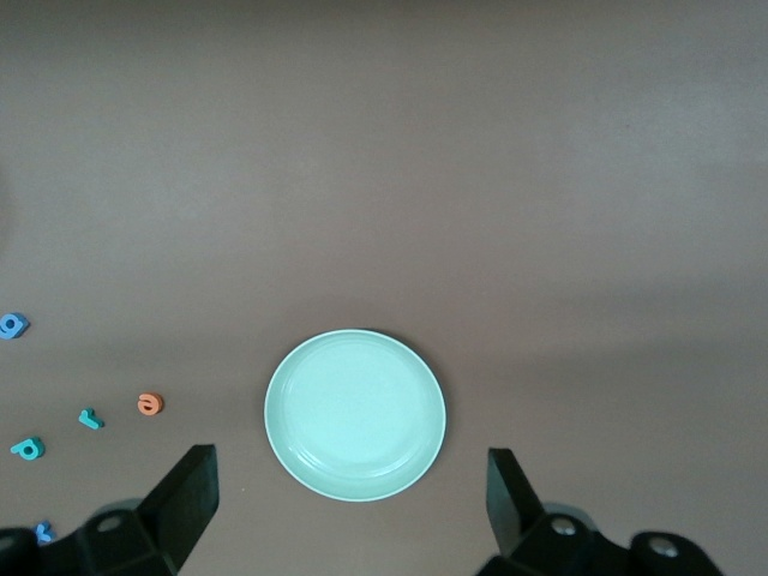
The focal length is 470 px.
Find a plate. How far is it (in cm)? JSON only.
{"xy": [355, 405], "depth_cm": 52.4}
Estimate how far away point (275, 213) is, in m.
0.501
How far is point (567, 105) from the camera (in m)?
0.469
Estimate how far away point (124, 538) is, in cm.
10.1
